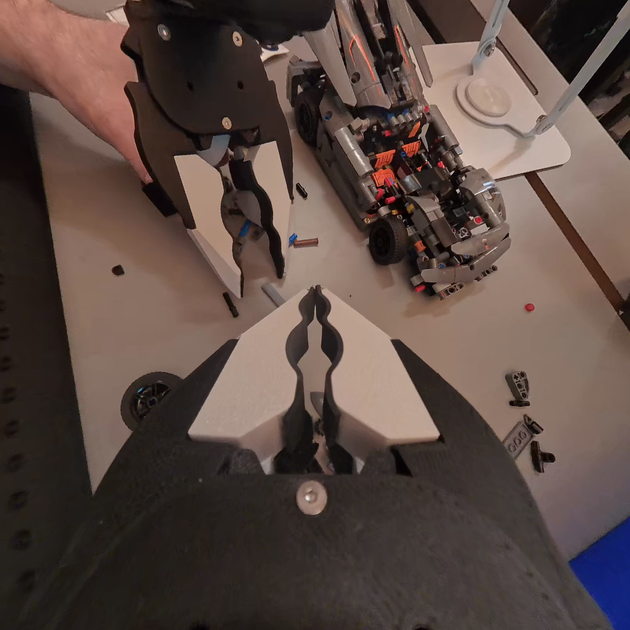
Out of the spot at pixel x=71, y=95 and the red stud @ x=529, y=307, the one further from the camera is the red stud @ x=529, y=307.
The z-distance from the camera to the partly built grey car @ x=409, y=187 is two hundred thirty-six millimetres.
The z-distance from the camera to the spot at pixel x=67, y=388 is one hundred eighty-nine millimetres.
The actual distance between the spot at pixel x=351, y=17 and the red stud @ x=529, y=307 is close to three hundred five millimetres.
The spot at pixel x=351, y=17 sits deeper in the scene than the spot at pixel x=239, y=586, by one hundred seventy-nine millimetres.
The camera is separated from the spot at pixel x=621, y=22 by two hundred fifteen millimetres.
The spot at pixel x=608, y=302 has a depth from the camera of two hundred eighty-four millimetres.
